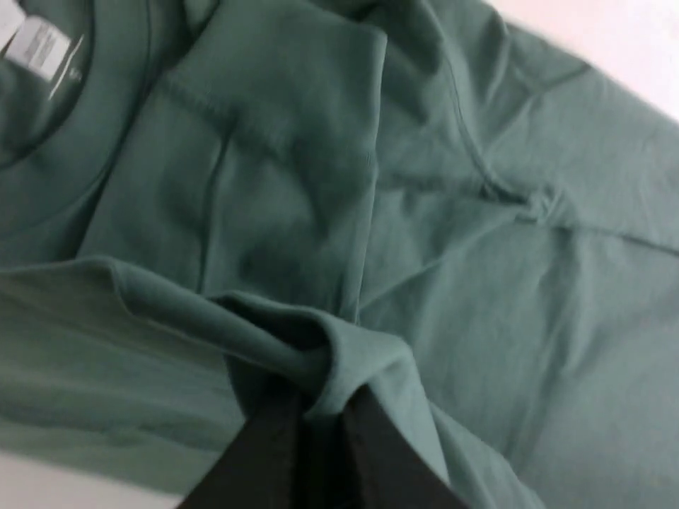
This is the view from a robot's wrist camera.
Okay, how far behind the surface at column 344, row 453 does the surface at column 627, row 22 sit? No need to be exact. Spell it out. Thirty-three centimetres
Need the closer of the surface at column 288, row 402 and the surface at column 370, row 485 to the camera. The surface at column 370, row 485
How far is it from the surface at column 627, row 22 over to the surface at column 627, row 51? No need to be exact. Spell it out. Two centimetres
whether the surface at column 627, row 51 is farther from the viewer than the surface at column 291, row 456 Yes
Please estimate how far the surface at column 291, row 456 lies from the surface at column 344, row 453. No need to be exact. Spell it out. One centimetre
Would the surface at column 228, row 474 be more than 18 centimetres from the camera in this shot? No
